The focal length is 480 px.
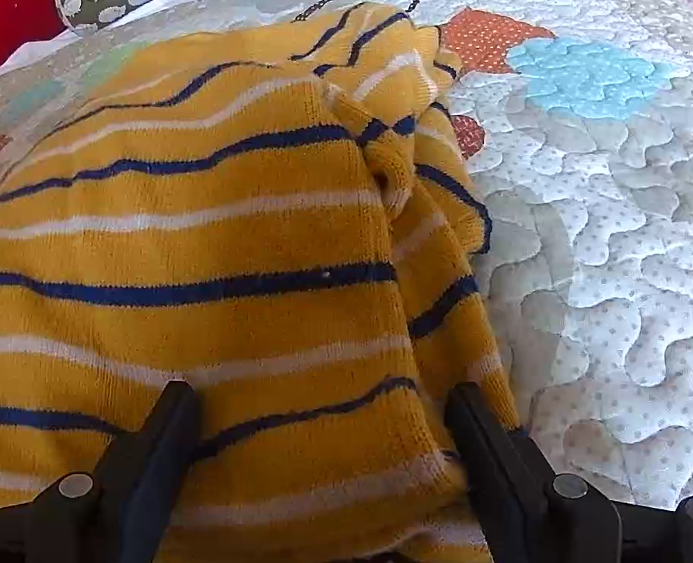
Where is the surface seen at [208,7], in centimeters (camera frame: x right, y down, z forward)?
(-14.8, -29.8, 44.4)

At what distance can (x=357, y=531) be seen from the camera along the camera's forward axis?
9.0cm

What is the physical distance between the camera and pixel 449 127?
16.5 centimetres

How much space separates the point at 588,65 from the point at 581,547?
240 millimetres

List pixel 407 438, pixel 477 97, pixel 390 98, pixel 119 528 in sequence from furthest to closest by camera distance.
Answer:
pixel 477 97
pixel 390 98
pixel 407 438
pixel 119 528

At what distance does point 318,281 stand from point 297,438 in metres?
0.04

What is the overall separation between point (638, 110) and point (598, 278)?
0.11 meters

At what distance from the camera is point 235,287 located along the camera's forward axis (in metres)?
0.12

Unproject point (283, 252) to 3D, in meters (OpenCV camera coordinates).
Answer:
(-0.016, -0.007, 0.118)

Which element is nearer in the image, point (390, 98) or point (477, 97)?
point (390, 98)

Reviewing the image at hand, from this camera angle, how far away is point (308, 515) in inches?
3.60

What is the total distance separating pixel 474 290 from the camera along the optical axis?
12.0 cm

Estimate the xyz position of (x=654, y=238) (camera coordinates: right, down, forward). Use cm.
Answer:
(10.9, -1.4, 14.4)

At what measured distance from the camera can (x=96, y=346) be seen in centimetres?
11.4

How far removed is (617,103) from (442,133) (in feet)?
0.35

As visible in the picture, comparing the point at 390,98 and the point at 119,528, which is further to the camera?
the point at 390,98

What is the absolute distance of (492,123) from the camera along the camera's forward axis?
0.20 m

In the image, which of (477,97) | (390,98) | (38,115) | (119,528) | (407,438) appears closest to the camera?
(119,528)

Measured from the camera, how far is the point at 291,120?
131mm

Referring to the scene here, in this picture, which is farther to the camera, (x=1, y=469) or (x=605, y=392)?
(x=605, y=392)

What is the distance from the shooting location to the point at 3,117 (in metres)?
0.42

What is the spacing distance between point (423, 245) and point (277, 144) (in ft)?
0.16

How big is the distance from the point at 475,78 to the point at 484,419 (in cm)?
19.7
